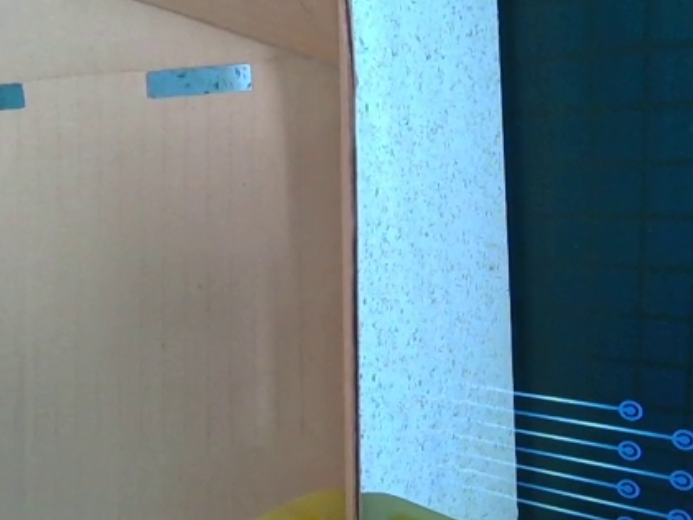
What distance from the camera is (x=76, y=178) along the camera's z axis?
0.365 ft

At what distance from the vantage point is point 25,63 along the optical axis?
0.110m

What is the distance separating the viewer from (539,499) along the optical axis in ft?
1.851

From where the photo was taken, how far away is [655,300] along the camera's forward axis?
0.463m

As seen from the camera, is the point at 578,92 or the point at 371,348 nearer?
the point at 371,348

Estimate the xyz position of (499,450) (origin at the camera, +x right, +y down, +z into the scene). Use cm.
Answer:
(12.0, 15.0, 50.0)

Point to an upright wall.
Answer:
(348, 213)

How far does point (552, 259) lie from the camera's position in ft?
1.622

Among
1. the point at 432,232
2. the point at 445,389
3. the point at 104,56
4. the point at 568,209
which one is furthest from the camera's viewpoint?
the point at 568,209

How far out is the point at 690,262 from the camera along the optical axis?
444 millimetres

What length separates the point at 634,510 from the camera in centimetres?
52.1

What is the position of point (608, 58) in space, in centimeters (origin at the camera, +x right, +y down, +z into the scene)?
(17.4, -13.4, 43.2)

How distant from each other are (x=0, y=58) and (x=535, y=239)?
1.434 feet

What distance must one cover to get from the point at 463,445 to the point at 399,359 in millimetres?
126

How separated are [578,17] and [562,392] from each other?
28.5cm

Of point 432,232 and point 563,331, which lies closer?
point 432,232

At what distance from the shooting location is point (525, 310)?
517 mm

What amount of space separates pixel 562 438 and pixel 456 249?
234mm
